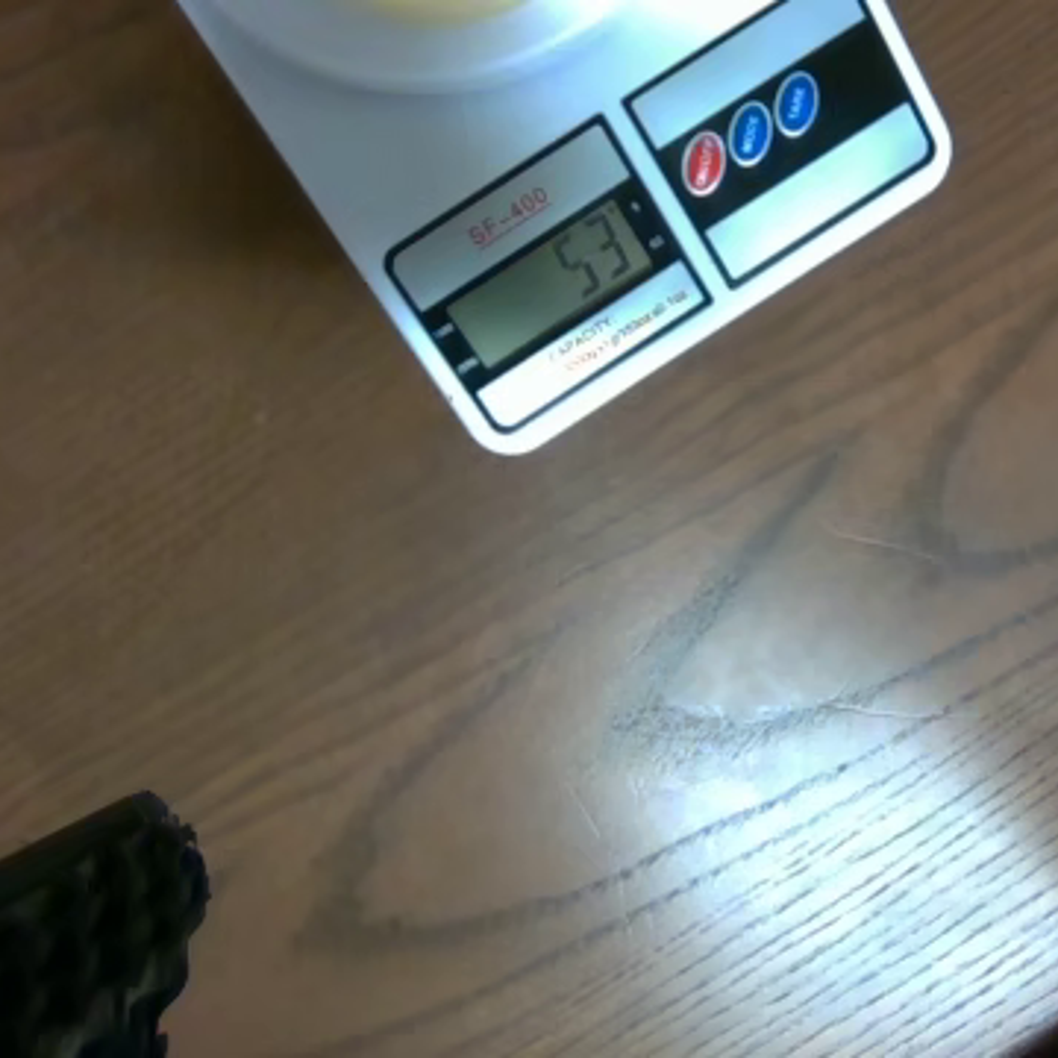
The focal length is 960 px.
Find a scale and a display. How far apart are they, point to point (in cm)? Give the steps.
Scale: at (586, 166), depth ≈ 24.2 cm
Display: at (586, 263), depth ≈ 24.8 cm
Offset across the image ≈ 2.3 cm
Depth offset = 24.8 - 24.2 = 0.6 cm
Distance = sqrt(offset across the image^2 + depth offset^2) = sqrt(2.3^2 + 0.6^2) = 2.4 cm
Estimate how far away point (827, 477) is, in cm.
27.8
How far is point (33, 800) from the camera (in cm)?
27.0
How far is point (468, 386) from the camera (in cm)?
24.9
